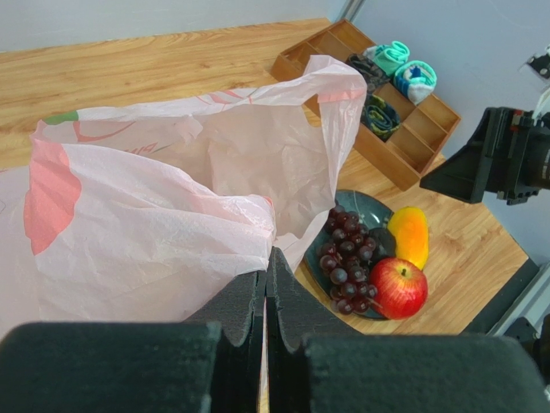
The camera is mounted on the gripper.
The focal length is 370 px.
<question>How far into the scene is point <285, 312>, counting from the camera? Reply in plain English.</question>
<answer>Maybe 3 inches.</answer>
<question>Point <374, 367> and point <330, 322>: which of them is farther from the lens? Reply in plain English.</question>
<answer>That would be point <330, 322>.</answer>
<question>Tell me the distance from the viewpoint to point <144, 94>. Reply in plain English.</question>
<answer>About 23 inches.</answer>
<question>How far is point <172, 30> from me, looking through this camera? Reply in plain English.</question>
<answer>That's 27 inches.</answer>
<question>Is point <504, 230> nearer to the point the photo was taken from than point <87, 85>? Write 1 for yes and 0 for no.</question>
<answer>0</answer>
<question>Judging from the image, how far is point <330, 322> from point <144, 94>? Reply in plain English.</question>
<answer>Roughly 23 inches.</answer>
